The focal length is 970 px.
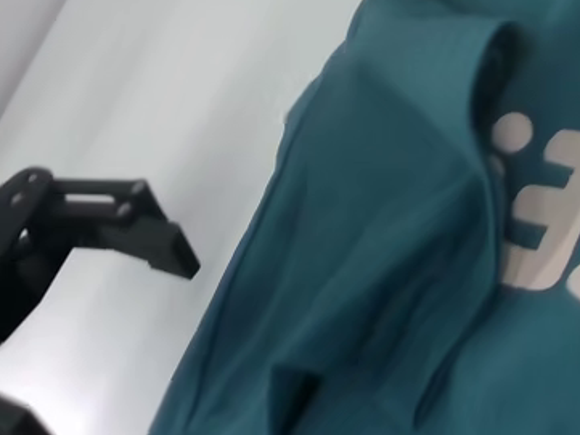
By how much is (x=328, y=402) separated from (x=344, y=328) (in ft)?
0.11

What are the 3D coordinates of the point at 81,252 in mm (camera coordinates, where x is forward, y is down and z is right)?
(586, 21, -124)

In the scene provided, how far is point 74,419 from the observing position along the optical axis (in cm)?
50.5

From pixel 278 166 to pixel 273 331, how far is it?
0.07 metres

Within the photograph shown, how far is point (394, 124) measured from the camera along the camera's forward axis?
0.37 metres

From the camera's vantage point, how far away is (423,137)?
1.153 feet

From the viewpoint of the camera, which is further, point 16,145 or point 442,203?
point 16,145

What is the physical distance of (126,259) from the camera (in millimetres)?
539

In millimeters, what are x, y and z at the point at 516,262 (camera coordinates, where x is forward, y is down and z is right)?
(314, 15, 74)

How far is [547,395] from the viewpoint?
0.919 ft

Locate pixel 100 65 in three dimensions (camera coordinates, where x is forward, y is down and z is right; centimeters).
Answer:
(69.9, -10.9, -13.5)

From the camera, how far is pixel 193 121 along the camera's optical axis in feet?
1.80

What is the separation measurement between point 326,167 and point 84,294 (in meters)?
0.22

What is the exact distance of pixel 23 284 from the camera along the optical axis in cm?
35.4

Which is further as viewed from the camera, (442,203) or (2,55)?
(2,55)

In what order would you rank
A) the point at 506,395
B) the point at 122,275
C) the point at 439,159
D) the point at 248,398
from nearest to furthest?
the point at 506,395 → the point at 439,159 → the point at 248,398 → the point at 122,275

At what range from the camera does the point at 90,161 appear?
63.7 centimetres

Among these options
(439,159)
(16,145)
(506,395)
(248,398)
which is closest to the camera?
(506,395)

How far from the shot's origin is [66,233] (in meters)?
0.35

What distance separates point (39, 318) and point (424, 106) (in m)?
0.34

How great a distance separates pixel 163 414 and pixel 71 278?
182mm

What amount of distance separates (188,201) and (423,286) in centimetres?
21.3

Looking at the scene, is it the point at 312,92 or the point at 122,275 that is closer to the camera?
the point at 312,92
